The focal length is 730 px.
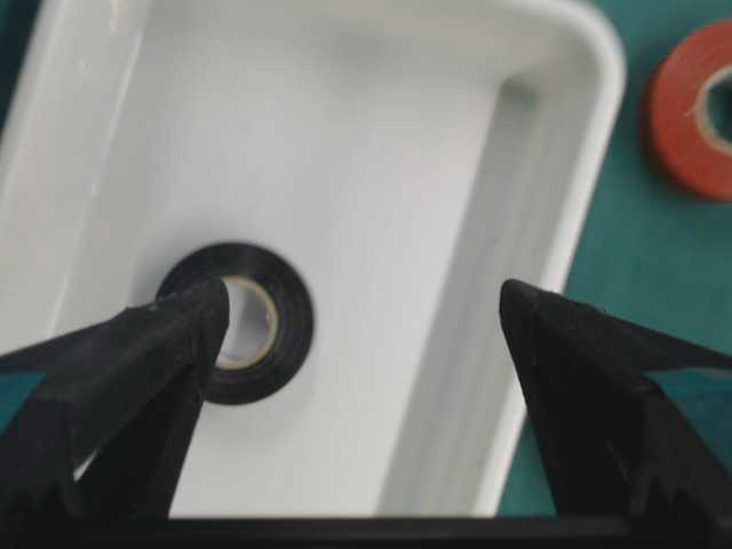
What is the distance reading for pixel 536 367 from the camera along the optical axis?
14.3 centimetres

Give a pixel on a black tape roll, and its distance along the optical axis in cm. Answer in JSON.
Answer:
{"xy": [293, 325], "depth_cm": 29.9}

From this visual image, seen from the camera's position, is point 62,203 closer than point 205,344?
No

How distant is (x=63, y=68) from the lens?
29.3 centimetres

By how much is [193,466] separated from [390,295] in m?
0.115

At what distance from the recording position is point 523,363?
0.149 m

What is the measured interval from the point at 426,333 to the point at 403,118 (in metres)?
0.096

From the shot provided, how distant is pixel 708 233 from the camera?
323 mm

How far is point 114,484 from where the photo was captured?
12.6 centimetres

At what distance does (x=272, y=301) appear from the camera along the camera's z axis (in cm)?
29.8

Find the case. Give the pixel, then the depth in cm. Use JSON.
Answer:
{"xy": [549, 137], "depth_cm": 30.8}

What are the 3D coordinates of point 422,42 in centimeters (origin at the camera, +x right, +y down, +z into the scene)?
(3.0, -9.9, 31.9)

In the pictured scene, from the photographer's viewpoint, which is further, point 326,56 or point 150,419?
point 326,56

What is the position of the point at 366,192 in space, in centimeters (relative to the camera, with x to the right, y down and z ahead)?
(0.5, -3.3, 32.3)

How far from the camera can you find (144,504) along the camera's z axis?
123 mm

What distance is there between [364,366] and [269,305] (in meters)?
0.054

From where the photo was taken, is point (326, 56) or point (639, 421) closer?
point (639, 421)

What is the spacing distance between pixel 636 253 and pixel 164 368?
25.6 cm

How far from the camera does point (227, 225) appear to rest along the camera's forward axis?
0.323m
